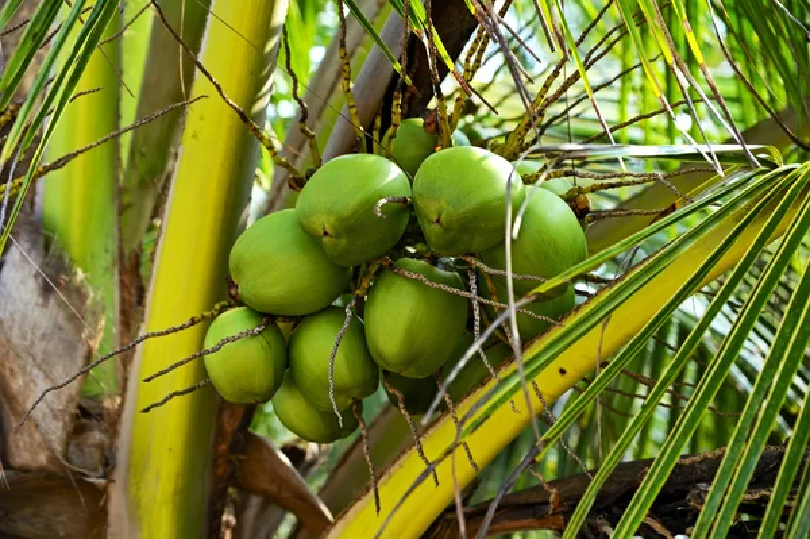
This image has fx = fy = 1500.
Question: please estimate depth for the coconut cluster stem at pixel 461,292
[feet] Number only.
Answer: 7.4

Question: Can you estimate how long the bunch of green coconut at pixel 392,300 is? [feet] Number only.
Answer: 2.1

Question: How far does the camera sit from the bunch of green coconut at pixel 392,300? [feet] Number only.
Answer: 8.0

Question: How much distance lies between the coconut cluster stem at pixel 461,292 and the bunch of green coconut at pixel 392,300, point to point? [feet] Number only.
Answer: 0.7

